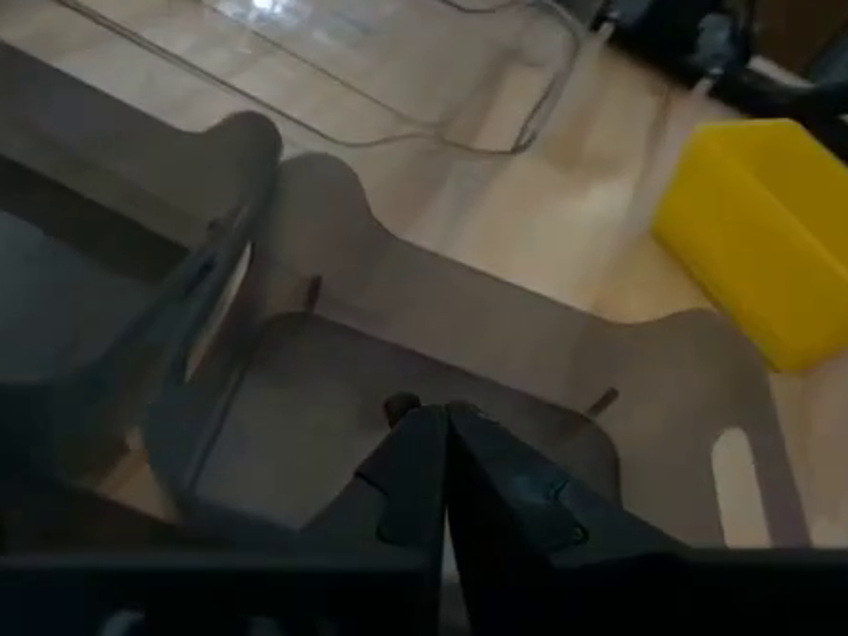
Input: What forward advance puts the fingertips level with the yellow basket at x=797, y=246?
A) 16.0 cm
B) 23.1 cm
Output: B)
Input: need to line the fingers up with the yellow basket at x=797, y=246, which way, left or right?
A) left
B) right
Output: B)
